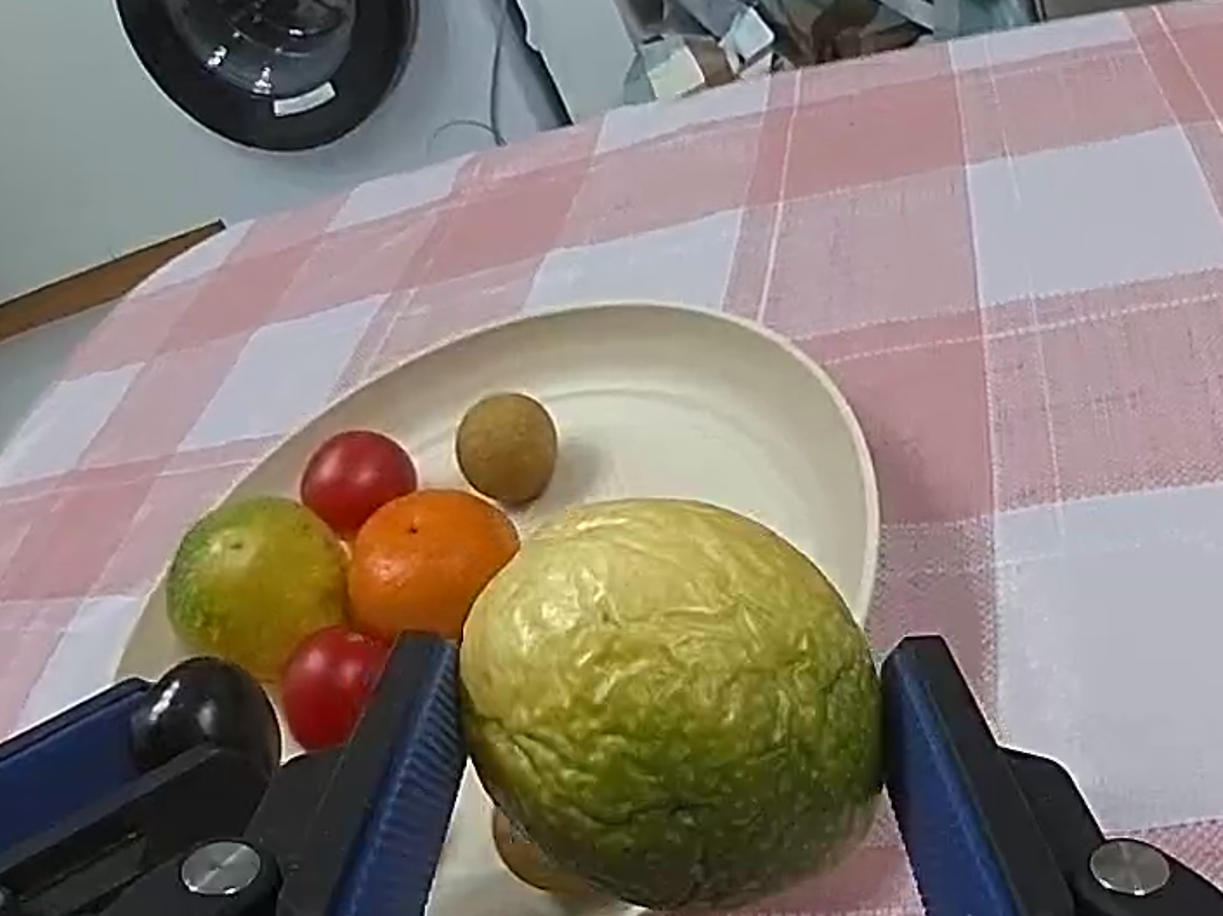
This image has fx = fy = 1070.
(1) When painting this scene from back to front, would the green-yellow round fruit @ [259, 571] be painted before the yellow-green wrinkled round fruit @ [673, 689]?
Solution: yes
(2) If a fog effect that thickens with distance were added to this image, which of the green-yellow round fruit @ [259, 571] or the yellow-green wrinkled round fruit @ [673, 689] would stay more clearly visible?
Solution: the yellow-green wrinkled round fruit
(3) To crop this photo so the yellow-green wrinkled round fruit @ [673, 689] stays in but the green-yellow round fruit @ [259, 571] is cut off, which side should I trim from, right or left?
Solution: left
(4) Sweeping across the image from its right edge, which of the green-yellow round fruit @ [259, 571] or the yellow-green wrinkled round fruit @ [673, 689] would the gripper draw level with first?
Solution: the yellow-green wrinkled round fruit
